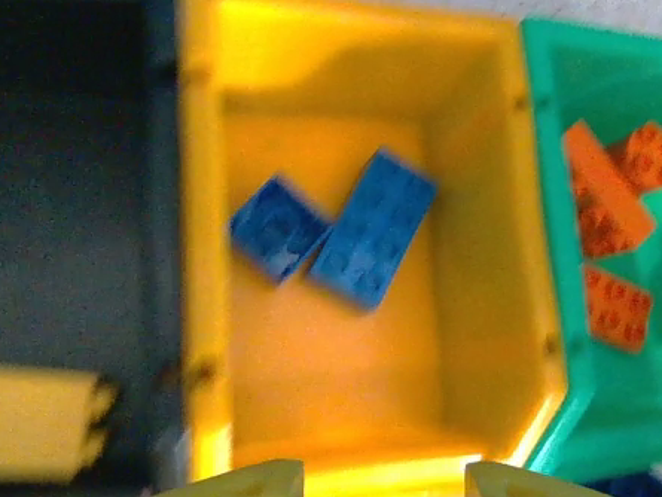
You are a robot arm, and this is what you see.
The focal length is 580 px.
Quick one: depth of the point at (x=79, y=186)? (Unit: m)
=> 0.240 meters
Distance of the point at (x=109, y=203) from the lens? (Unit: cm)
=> 24.1 centimeters
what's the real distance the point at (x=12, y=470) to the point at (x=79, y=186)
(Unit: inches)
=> 4.3 inches
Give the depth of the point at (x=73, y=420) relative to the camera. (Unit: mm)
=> 194 millimeters
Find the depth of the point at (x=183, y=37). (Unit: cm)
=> 18.1 centimeters
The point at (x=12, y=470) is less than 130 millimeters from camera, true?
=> no
